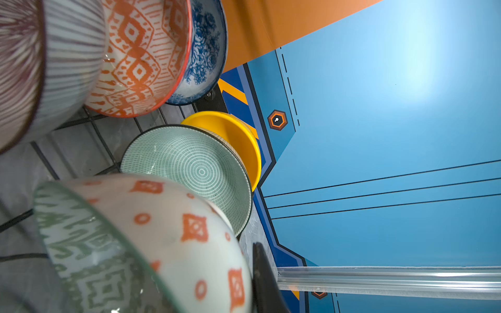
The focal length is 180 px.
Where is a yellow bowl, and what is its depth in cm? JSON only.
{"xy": [221, 123], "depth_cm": 19.2}
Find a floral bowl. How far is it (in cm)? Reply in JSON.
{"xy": [209, 49], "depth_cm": 21.2}
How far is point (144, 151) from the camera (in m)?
0.151
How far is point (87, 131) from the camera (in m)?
0.147
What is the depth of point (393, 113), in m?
0.348
